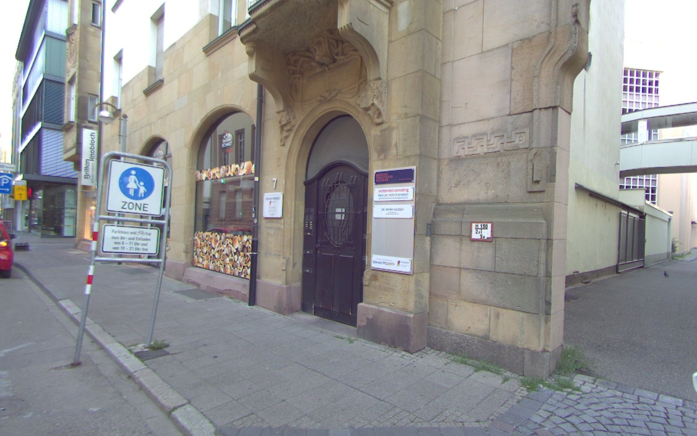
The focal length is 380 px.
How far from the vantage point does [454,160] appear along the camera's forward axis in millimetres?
4438

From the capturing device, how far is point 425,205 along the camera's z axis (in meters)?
4.54

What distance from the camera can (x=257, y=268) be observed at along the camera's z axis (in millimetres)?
6588

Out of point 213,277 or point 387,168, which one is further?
point 213,277

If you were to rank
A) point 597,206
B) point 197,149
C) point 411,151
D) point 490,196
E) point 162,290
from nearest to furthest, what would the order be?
point 490,196 < point 411,151 < point 162,290 < point 197,149 < point 597,206

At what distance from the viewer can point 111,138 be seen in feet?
45.0

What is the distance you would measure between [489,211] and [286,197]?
329 cm

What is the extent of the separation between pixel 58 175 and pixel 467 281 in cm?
3135

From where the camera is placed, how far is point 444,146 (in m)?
4.54

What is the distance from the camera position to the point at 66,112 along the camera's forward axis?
16995mm

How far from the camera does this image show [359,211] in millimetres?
5415

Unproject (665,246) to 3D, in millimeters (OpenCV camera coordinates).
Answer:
(21970, 1915, 26544)

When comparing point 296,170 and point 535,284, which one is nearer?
point 535,284

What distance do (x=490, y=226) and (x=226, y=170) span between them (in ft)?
18.8

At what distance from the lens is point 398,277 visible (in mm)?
4429

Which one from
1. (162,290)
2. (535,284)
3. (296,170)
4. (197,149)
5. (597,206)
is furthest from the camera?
(597,206)

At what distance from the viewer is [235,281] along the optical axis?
7.21 metres

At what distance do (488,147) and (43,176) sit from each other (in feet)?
103

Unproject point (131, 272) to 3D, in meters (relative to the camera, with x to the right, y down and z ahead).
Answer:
(-5.62, 1.36, 9.71)

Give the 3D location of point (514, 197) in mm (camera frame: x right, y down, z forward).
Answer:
(1710, -203, 3934)

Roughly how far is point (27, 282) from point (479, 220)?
10514mm

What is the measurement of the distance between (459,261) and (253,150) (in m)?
3.99

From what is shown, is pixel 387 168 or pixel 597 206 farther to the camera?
pixel 597 206
